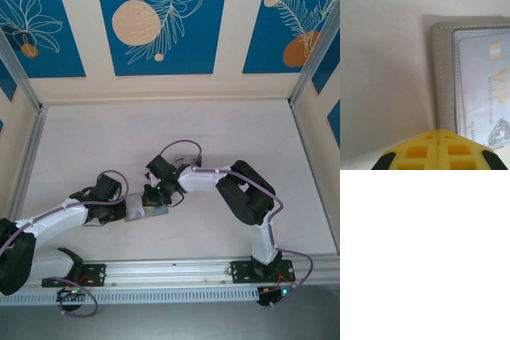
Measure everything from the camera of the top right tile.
Prompt: How far must the fingertips go to be at the open grey card holder at 443,70, in mm?
Response: 44 millimetres

Prompt: Test item: indicate whether the white-grey card at 493,88 is located left or right of the gripper.
Response: right

Prompt: fingertips to the white-grey card at 493,88, forward component along the gripper's axis only, in mm?
Response: 19 millimetres

